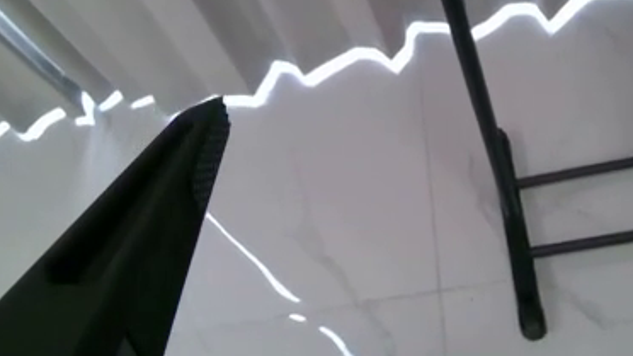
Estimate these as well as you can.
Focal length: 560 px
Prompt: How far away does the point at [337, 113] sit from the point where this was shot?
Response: That's 1263 millimetres.

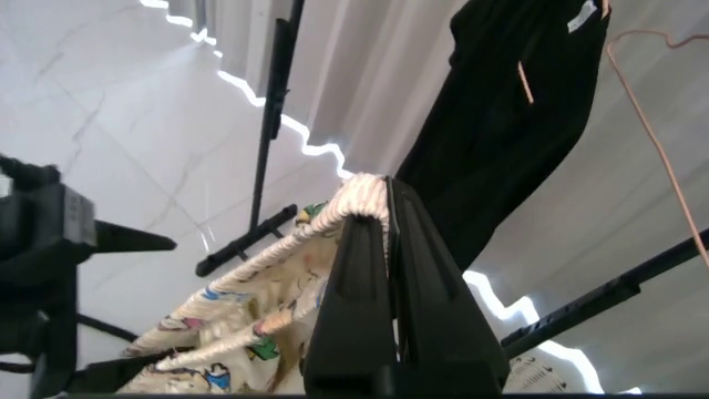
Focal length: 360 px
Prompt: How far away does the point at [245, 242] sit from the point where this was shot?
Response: That's 1170 millimetres.

